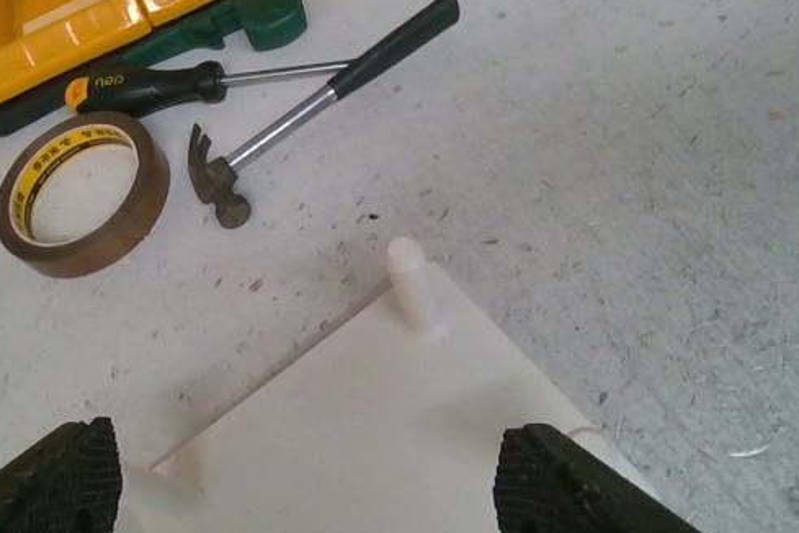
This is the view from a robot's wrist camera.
hand lateral shift for the brown packing-tape roll near column 79, row 257 - 12.0 centimetres to the left
fingertips to the brown packing-tape roll near column 79, row 257 along approach axis - 21.5 centimetres
